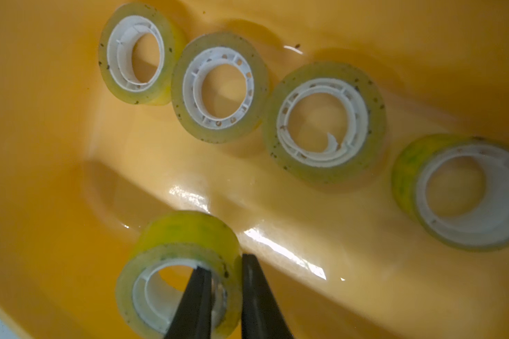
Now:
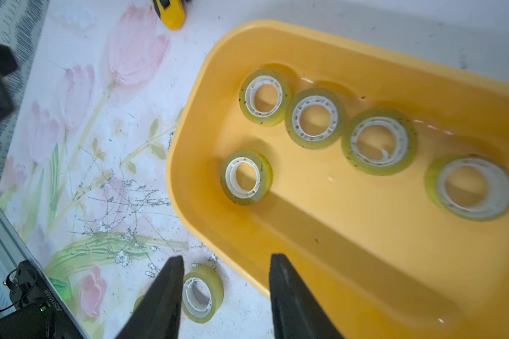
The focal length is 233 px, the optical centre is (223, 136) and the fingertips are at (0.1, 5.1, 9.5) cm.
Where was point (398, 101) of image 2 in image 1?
[352, 48]
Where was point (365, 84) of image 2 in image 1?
[298, 21]
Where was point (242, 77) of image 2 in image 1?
[101, 22]
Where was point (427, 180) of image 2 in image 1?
[397, 180]
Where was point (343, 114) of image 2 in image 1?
[263, 77]
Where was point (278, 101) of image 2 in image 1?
[160, 61]
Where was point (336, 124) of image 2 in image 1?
[252, 95]
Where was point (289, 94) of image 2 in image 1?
[174, 46]
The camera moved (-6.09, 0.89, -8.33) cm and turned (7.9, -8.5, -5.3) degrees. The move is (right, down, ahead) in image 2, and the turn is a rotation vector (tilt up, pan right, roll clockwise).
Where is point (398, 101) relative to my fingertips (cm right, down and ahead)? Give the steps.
In image 1: (352, 48)
Lens distortion: small
With the camera's turn undone = (352, 48) rotated by (-7.9, 8.5, 5.3) degrees = (402, 91)
Shift in y = 91 - 101 = -10 px
Pixels from centre = 91 - 136 = -45 px
Depth = (focal length * move down - pixels from centre * move ahead) / shift = (233 * 0.89 - (-45) * (-8.33)) / (-10) = (207.37 - 374.85) / (-10) = -167.48 / (-10) = 16.7 cm
Right of the camera = (x - centre x) * depth / focal length = (398 - 223) * 16.7 / 233 = 12.5 cm
Down from the camera = (y - centre y) * depth / focal length = (101 - 136) * 16.7 / 233 = -2.5 cm
From the fingertips = (right, down, depth) - fingertips = (12.5, -2.5, 16.7) - (0.1, 5.1, 9.5) = (12.4, -7.6, 7.2) cm
Would closing now pinch that exact spot? no
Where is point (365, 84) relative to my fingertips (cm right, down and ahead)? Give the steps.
In image 1: (298, 21)
Lens distortion: small
With the camera's turn undone = (298, 21) rotated by (-7.9, 8.5, 5.3) degrees = (342, 62)
Shift in x = 342 - 365 = -23 px
Pixels from centre = 342 - 223 = 119 px
Depth = (focal length * move right - pixels from centre * move ahead) / shift = (233 * (-6.09) - 119 * (-8.33)) / (-23) = (-1418.97 - (-991.27)) / (-23) = -427.7 / (-23) = 18.6 cm
Right of the camera ≈ 11.3 cm
Down from the camera ≈ -3.9 cm
From the fingertips = (right, down, depth) - fingertips = (11.3, -3.9, 18.6) - (0.1, 5.1, 9.5) = (11.2, -9.0, 9.1) cm
Would closing now pinch that exact spot? no
